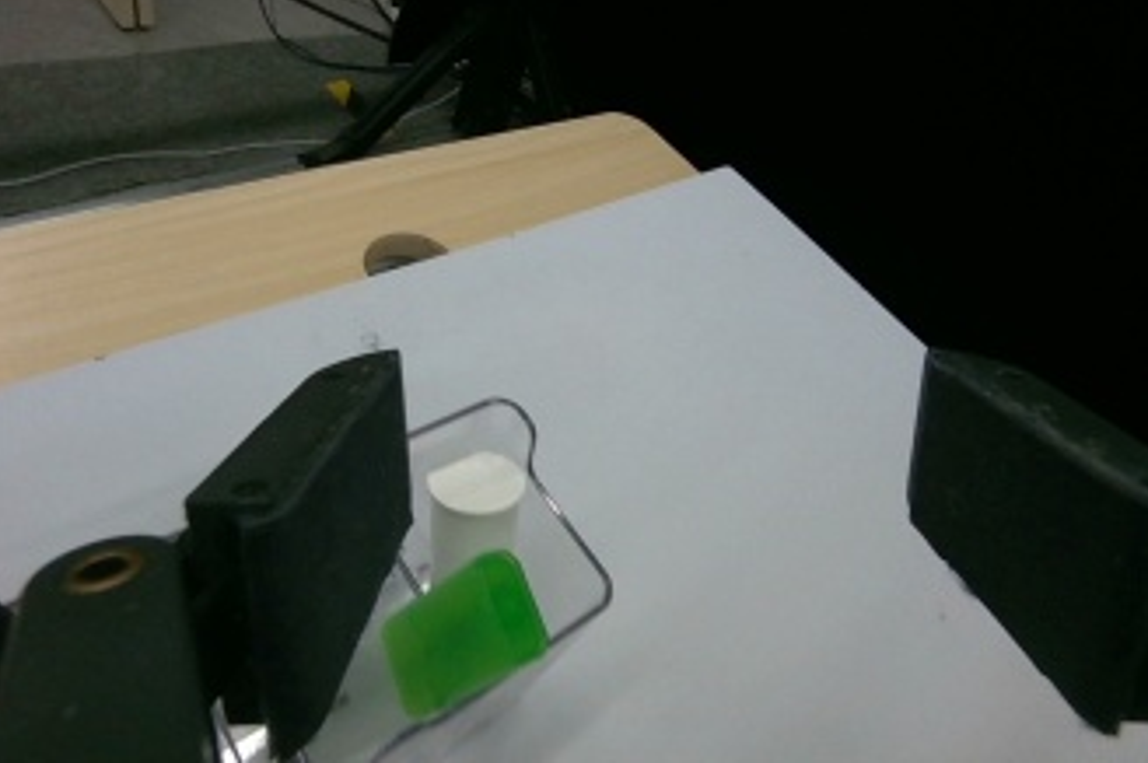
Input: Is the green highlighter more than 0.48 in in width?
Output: yes
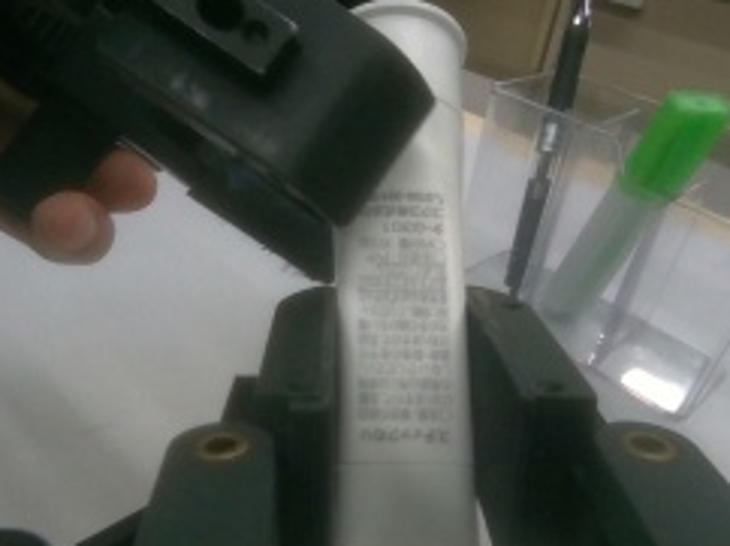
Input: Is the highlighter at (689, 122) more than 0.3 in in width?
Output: yes
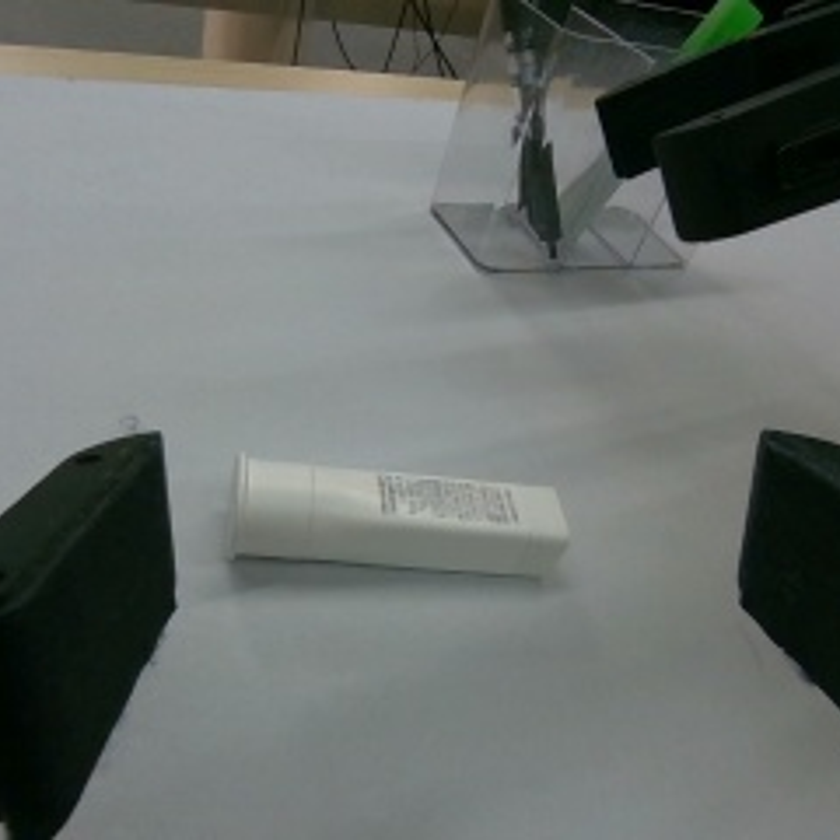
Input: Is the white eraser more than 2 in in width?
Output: no
